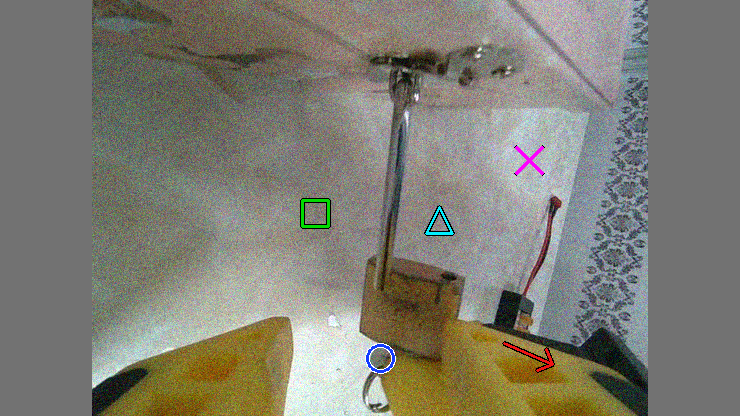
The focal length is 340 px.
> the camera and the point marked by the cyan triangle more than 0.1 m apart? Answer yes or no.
yes
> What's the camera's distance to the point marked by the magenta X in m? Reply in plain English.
Along the camera's viewing axis, the point marked by the magenta X is 0.356 m out.
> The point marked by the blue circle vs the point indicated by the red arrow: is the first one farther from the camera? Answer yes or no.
yes
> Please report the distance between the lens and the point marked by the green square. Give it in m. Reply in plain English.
The point marked by the green square lies at roughly 0.142 m from the camera.
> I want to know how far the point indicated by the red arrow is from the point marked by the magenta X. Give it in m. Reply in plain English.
A straight line from the point indicated by the red arrow to the point marked by the magenta X would be 0.329 m long.
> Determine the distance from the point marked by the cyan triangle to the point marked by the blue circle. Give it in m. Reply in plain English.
Between the point marked by the cyan triangle and the point marked by the blue circle, the distance is 0.126 m.
